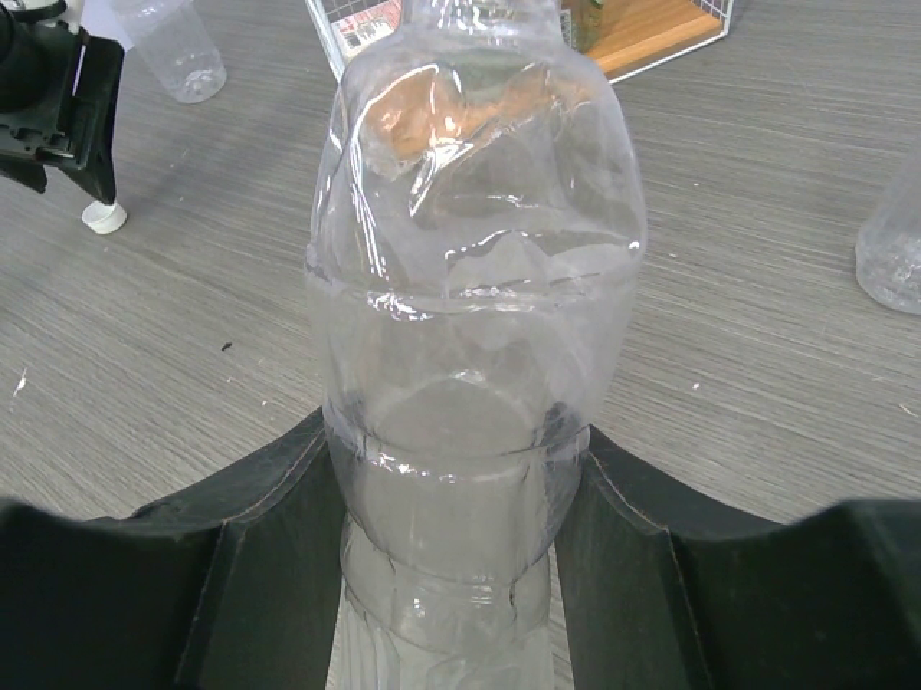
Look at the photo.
The real width of the small white bottle cap at (104, 219) is roughly 3.0cm.
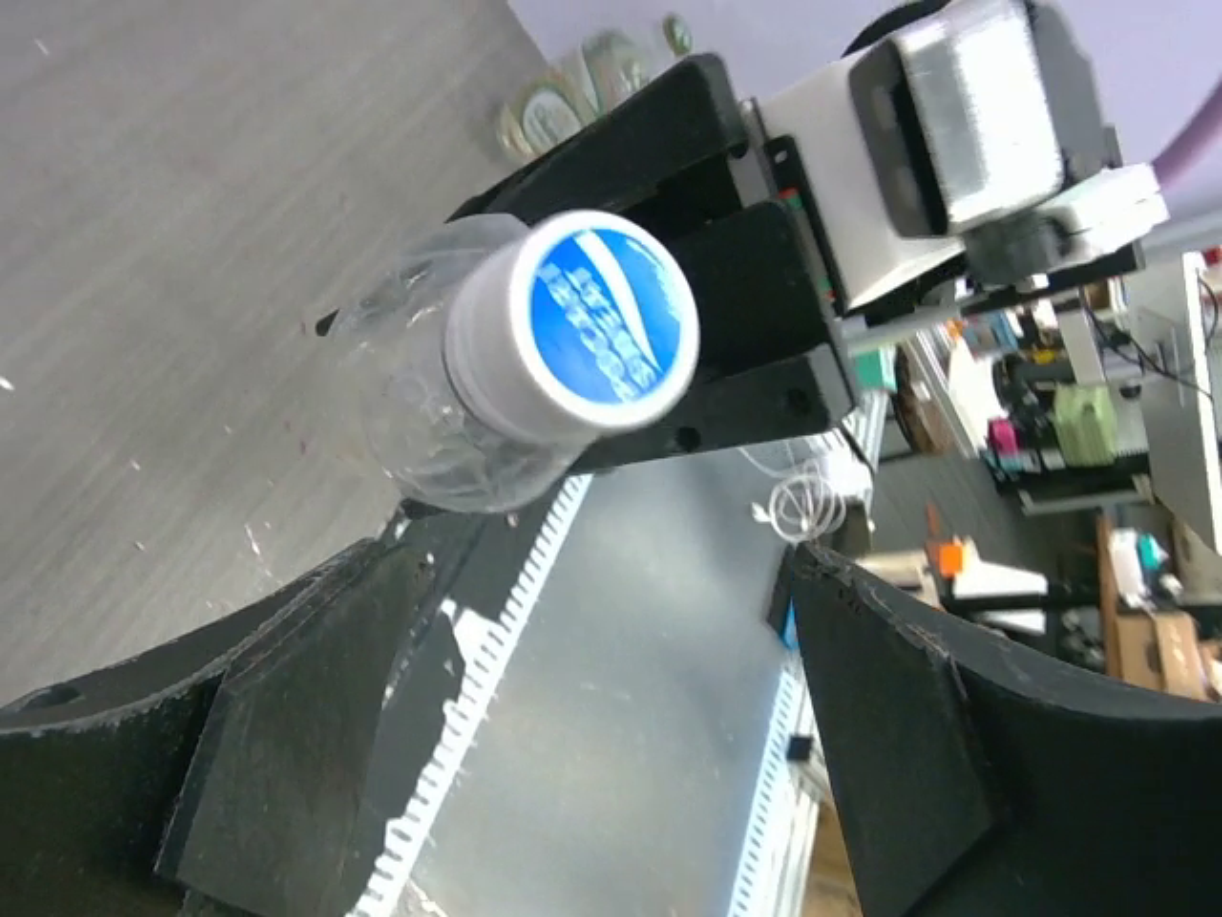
The real width of the white bottle cap at (575, 325) is roughly 3.6cm.
